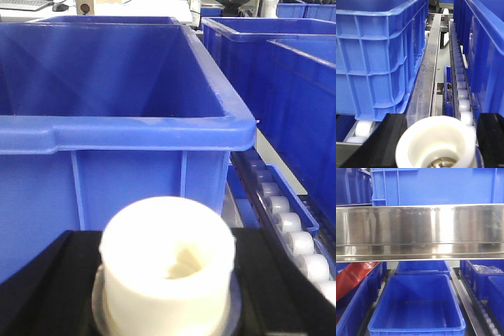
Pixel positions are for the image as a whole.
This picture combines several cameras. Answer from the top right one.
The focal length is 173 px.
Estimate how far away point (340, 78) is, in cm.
23.9
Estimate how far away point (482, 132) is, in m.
0.094
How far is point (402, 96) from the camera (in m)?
0.281
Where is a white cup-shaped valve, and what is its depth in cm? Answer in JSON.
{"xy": [436, 143], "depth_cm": 9.4}
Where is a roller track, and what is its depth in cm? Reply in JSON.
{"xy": [461, 94], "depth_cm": 35.7}
